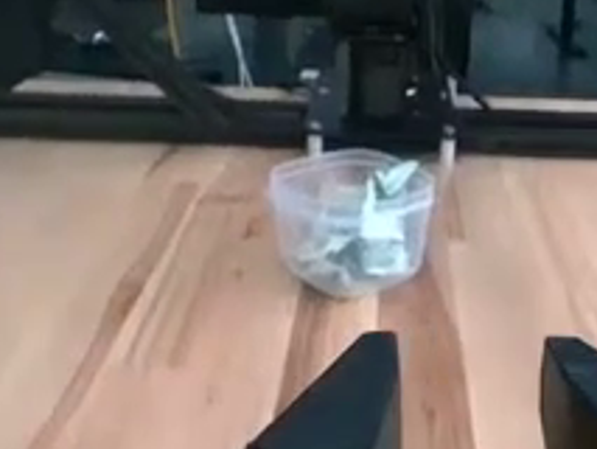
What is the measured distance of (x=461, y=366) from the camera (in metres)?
0.45

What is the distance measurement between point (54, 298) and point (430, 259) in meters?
0.22

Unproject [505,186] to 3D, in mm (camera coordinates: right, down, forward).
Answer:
(157, -29, 673)

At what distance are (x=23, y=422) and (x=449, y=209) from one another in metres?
0.33

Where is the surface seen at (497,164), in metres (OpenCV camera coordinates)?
(0.161, -0.049, 0.719)

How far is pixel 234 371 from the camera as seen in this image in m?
0.45

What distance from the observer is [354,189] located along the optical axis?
538 mm

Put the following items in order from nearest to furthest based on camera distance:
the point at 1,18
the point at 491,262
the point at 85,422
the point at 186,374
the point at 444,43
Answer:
the point at 85,422 → the point at 186,374 → the point at 491,262 → the point at 444,43 → the point at 1,18

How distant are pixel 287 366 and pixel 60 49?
0.52 m

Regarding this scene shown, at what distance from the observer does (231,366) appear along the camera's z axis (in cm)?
44.8

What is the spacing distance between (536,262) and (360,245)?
133 millimetres

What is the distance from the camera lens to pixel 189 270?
54.5cm

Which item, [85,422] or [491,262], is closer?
[85,422]

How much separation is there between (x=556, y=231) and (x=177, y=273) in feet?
0.82

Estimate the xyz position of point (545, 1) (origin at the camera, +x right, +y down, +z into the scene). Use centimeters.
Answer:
(103.3, -93.1, 369.6)

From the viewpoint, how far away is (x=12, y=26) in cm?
81.2

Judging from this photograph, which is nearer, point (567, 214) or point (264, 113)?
point (567, 214)

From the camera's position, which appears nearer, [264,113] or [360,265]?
[360,265]

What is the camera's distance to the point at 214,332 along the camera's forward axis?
0.48 metres

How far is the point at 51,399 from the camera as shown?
0.42m

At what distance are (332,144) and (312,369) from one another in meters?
0.32

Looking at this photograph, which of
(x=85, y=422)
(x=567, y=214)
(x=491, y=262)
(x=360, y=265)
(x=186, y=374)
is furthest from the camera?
(x=567, y=214)

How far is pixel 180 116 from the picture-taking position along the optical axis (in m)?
0.78
